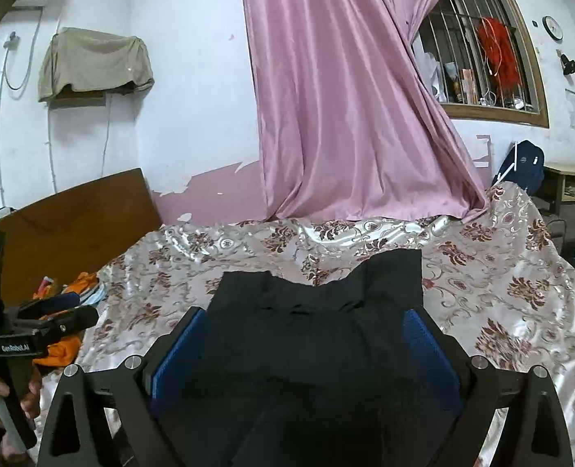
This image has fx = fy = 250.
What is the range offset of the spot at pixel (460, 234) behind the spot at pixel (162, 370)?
73.9 cm

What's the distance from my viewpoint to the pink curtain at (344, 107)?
107.7 cm

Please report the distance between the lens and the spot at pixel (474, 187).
87.6 cm

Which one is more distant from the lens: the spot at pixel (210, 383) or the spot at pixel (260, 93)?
The spot at pixel (260, 93)

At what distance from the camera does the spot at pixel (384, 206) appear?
115.5 cm

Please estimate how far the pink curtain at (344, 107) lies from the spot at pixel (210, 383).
119.4 cm

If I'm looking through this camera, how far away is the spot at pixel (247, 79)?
118.5 cm

